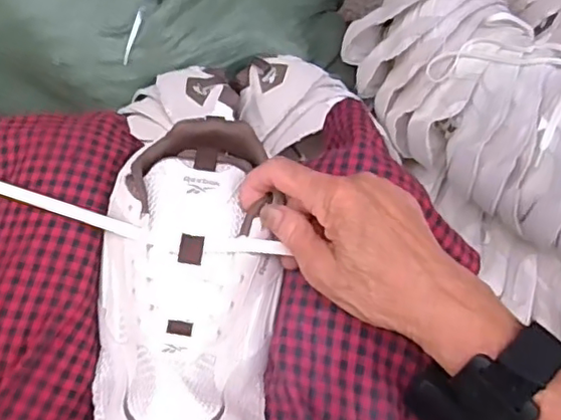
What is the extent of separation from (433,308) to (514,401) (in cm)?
5.2

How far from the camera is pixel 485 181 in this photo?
72.4 centimetres

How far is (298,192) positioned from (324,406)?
129 millimetres

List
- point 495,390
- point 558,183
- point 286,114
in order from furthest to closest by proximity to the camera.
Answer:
point 286,114, point 558,183, point 495,390

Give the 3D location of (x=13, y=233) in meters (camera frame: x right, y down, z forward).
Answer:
(-0.185, 0.017, 0.409)

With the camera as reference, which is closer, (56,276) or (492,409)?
(492,409)

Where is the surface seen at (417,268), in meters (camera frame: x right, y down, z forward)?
(0.071, 0.029, 0.336)

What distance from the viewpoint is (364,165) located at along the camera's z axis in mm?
438

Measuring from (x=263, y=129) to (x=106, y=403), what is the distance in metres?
0.46

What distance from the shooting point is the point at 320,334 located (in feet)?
1.29

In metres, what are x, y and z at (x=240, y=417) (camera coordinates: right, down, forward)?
(-0.025, 0.120, 0.373)

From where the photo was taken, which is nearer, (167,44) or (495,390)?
(495,390)

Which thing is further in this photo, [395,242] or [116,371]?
[116,371]

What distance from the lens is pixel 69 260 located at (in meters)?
0.40

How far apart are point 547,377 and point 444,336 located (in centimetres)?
4.6

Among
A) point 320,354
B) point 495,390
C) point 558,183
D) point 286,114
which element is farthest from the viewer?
point 286,114

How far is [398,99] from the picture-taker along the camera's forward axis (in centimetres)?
80.1

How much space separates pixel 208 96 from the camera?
736 mm

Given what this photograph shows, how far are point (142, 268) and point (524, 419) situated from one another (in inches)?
8.66

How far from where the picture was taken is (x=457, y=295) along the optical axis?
0.33 metres

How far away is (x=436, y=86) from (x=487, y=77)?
0.06 metres

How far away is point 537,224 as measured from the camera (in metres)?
0.71

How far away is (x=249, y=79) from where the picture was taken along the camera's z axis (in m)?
0.78
